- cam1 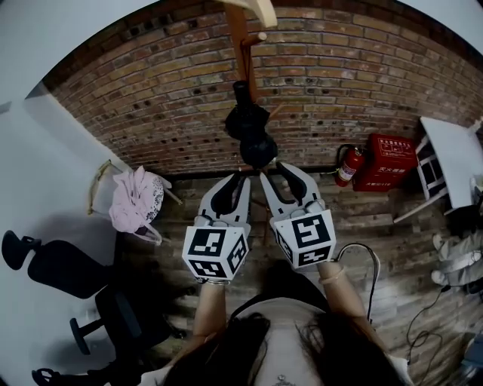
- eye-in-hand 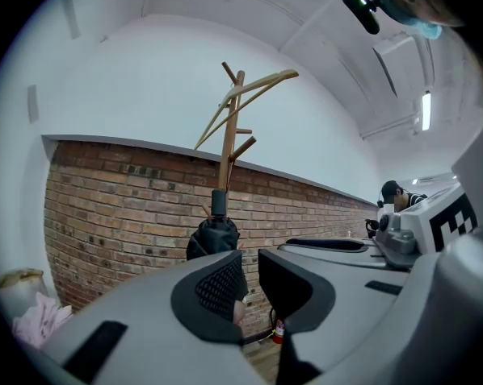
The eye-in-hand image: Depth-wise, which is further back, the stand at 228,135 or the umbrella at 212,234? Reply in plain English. Of the stand at 228,135 and the umbrella at 212,234, the more distant from the viewpoint is the stand.
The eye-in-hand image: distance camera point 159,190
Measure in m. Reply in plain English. Point 159,190 has a depth from the camera of 0.584 meters.
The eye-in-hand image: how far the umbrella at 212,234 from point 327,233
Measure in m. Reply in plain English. Straight-line distance, the umbrella at 212,234 to point 327,233: 1.348 meters.
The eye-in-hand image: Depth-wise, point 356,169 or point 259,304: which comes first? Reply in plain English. Between point 356,169 and point 259,304, the one more in the foreground is point 259,304.
